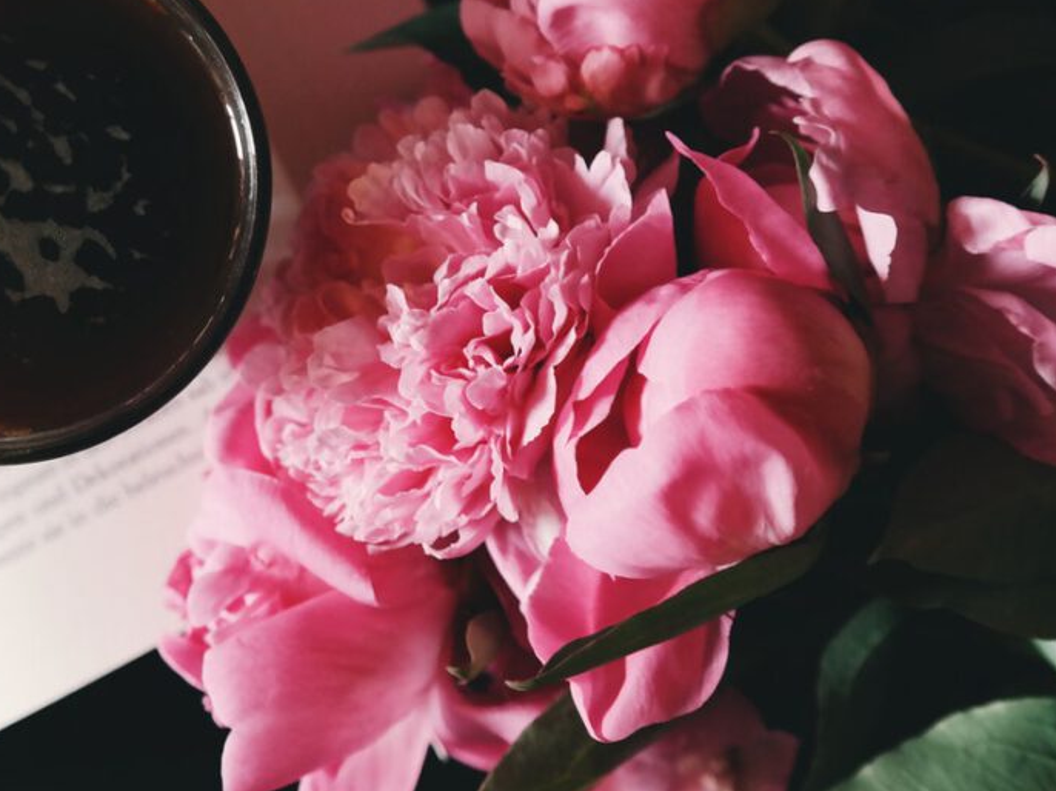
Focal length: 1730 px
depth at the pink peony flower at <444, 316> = 24.8 centimeters.
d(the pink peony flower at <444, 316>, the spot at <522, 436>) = 2.1 centimeters.
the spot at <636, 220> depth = 24.8 centimeters.
